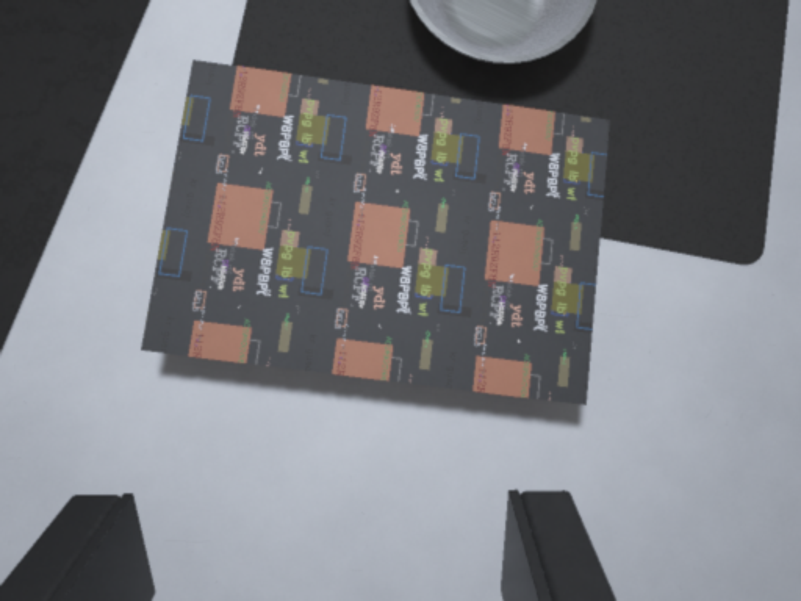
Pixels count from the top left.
closest to fingertips? the point at column 646, row 324 / the book
The book
After going 4.9 in forward, am I still short of the point at column 130, row 387? True or false?
True
Which side of the fingers is the point at column 130, row 387 on, and how far over? No need to be exact.
5 in to the left
From the camera, how far is the point at column 247, row 345? No need to be exact.
10 in
What lateral offset do the fingertips have to make up to be aligned with the point at column 247, row 345? No need to be exact.
2 in to the left
